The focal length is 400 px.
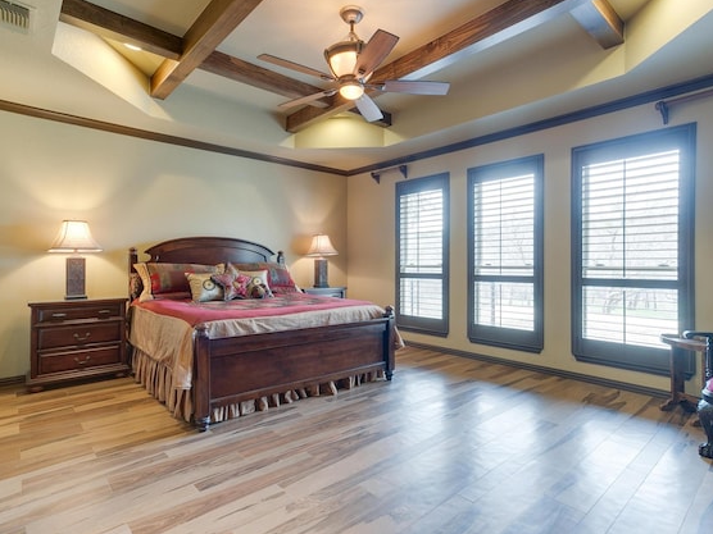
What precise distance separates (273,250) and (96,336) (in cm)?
240

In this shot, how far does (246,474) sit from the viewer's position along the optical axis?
2207 mm

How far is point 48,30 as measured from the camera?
251cm

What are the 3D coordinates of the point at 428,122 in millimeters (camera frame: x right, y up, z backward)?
(832, 1665, -4555)

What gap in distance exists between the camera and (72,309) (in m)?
3.69

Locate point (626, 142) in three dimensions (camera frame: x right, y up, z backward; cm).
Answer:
(247, 114, -361)

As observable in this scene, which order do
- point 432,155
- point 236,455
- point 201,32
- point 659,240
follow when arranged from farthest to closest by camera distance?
point 432,155 → point 659,240 → point 201,32 → point 236,455

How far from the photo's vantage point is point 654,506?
1908 millimetres

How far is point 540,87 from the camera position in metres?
3.61

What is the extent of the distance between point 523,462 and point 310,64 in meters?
3.63

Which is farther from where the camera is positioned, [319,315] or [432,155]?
[432,155]

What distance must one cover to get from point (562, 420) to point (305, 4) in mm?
3547

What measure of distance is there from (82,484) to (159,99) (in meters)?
3.48

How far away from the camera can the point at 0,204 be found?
3733 millimetres

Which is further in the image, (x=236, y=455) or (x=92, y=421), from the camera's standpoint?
(x=92, y=421)

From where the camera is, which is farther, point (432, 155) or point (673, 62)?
point (432, 155)

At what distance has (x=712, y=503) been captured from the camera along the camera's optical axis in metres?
1.92

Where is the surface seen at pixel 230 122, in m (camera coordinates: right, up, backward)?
(-1.45, 1.67, -4.58)

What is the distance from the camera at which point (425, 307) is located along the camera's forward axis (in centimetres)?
543

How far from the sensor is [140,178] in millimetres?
4509

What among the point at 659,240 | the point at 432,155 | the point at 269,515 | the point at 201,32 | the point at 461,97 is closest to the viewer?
the point at 269,515

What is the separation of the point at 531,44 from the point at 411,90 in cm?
123

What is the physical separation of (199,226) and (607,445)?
4590 millimetres
